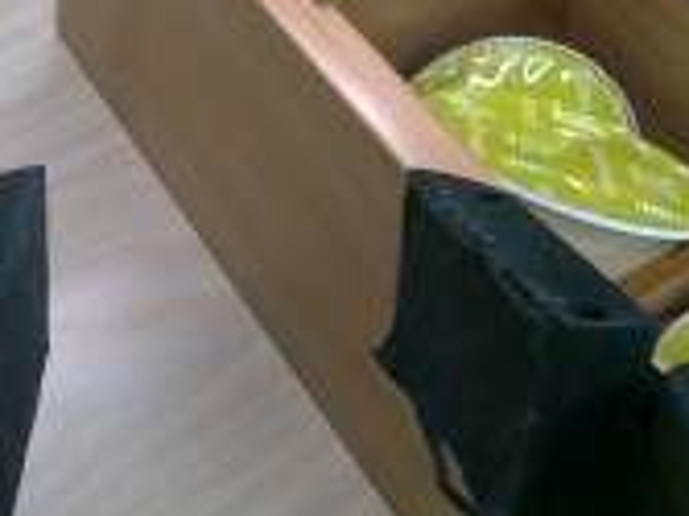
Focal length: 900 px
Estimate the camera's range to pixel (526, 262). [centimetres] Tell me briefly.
Looks like 7.5 cm.
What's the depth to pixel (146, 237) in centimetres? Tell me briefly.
It's roughly 21.1 cm from the lens.
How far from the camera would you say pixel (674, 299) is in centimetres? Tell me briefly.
It's about 17.1 cm away.
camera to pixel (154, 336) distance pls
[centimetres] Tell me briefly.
Around 19.8 cm.
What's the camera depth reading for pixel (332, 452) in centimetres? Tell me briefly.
It's 19.6 cm away.
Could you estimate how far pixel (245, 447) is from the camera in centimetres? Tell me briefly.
I'd say 19.0 cm.
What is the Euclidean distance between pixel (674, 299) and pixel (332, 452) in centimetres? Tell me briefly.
The distance is about 7.3 cm.
